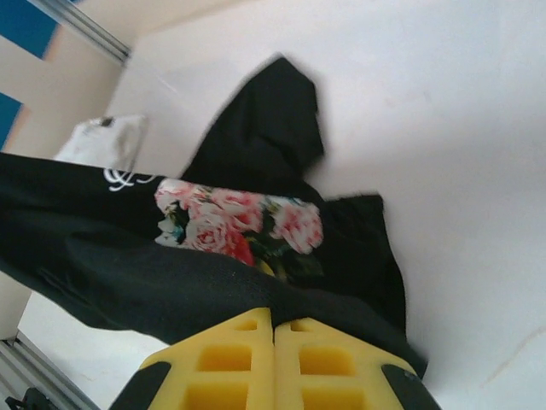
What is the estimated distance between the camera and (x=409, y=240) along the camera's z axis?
0.318m

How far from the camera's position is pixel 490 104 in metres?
0.317

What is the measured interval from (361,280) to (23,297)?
775mm

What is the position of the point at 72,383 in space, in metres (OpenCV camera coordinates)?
(-0.312, 0.281, 0.522)

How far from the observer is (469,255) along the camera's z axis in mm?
286

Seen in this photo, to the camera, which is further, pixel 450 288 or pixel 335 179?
pixel 335 179

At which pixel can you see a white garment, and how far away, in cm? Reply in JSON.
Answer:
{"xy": [103, 137], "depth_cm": 64.4}

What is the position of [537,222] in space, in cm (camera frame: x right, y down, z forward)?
(21.5, 1.4, 26.8)

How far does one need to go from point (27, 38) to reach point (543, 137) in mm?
913

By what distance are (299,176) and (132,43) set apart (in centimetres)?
69.3

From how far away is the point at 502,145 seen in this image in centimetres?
30.0

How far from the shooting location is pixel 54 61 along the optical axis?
2.463ft

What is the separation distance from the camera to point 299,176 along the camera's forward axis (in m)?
0.382

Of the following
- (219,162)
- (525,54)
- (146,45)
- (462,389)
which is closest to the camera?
(462,389)

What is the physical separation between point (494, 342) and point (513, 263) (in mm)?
65

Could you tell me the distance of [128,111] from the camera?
0.710m

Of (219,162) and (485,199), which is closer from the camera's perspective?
(485,199)

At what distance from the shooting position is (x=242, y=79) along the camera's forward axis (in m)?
0.532
